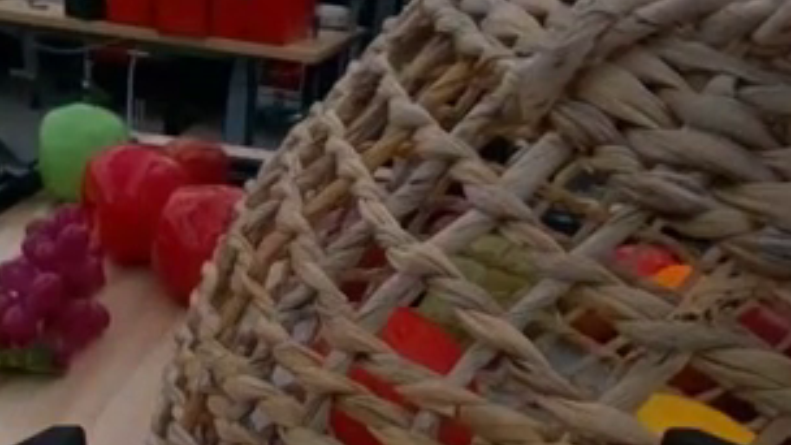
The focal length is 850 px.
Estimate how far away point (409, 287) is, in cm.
16.7
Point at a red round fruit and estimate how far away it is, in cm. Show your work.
Location: (196, 214)
Edges: (161, 282), (212, 186)
Span in pixels = sqrt((212 - 161)^2 + (282 - 186)^2) = 109 px
Physical span: about 7.1 cm
Distance = focal length * physical span / span in pixels = 850 * 7.1 / 109 = 55.4 cm
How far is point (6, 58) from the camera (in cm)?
453.9
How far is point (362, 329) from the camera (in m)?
0.173
